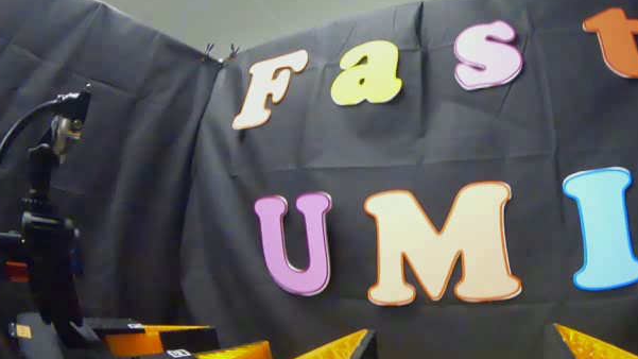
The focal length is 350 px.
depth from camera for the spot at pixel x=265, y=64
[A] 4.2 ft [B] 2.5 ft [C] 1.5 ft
[A] 4.2 ft
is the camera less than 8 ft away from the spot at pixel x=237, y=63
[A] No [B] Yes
[B] Yes
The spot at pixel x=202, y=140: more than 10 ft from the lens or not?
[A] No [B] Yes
[A] No
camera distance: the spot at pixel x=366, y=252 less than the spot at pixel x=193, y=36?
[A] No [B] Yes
[B] Yes
